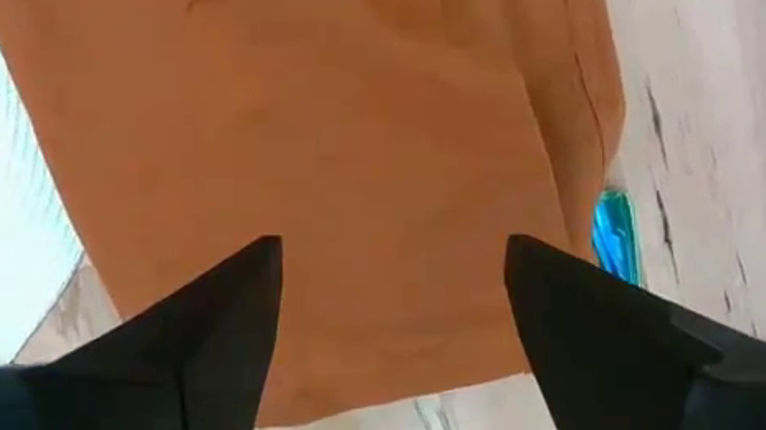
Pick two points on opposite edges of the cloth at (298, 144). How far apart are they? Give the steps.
Physical size: about 23.5 cm
Endpoints: (40, 144), (616, 144)
Size in the image = 616 - 40 = 576 px
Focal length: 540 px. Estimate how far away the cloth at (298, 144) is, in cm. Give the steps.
Depth = focal length * physical size / size in the image = 540 * 23.5 / 576 = 22.0 cm
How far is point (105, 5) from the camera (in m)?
0.217
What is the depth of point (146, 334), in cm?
6.4
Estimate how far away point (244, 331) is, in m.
0.077
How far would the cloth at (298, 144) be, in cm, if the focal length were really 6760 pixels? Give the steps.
Depth = focal length * physical size / size in the image = 6760 * 23.5 / 576 = 275.8 cm
